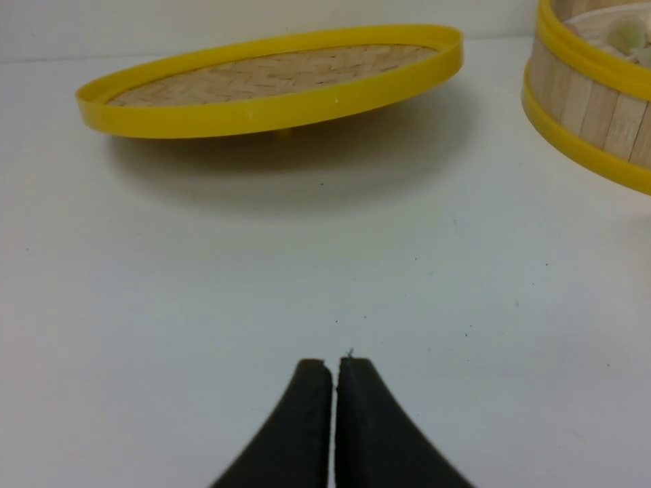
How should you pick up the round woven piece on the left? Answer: Grip it gently by its raised rim and keep it level as you lift.
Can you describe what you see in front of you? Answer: I see a white tabletop with a round woven lid rimmed in yellow toward the back left. At the upper right is part of a bamboo steamer with yellow bands and something pale inside it. The dark tips of my gripper are visible at the bottom, and the middle of the table is mostly clear.
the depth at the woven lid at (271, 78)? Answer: 18.9 in
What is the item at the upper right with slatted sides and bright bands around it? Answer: A bamboo steamer basket
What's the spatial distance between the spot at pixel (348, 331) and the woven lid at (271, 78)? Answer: 10.1 in
